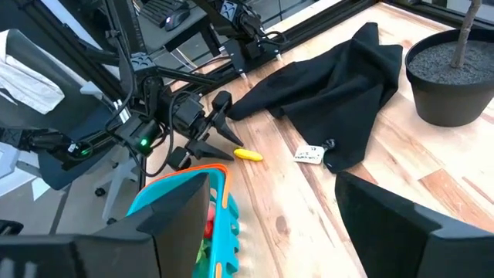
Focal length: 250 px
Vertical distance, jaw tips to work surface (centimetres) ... 26.8
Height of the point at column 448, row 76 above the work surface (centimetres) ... 8.3
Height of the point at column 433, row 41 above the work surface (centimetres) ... 8.9
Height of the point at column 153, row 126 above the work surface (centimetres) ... 11.1
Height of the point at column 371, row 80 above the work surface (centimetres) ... 1.9
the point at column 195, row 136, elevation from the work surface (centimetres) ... 6.8
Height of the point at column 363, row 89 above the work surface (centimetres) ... 1.7
